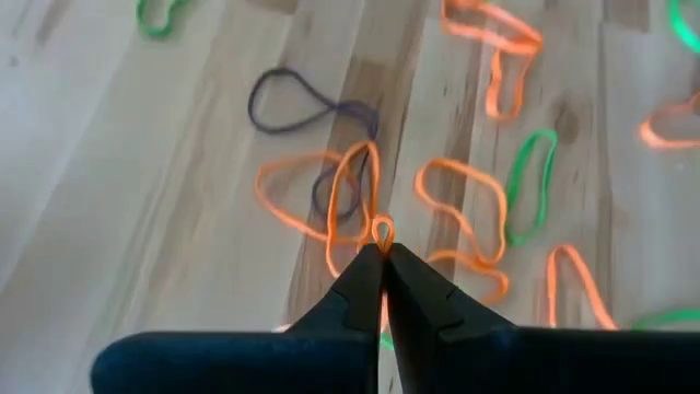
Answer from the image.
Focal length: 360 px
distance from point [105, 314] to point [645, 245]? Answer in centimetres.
approx. 31.2 cm

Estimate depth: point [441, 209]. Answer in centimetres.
approx. 21.0 cm

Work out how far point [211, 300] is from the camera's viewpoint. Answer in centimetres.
approx. 18.1 cm

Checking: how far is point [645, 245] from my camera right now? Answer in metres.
approx. 0.221 m

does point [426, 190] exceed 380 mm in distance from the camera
no

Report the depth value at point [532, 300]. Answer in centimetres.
approx. 20.2 cm

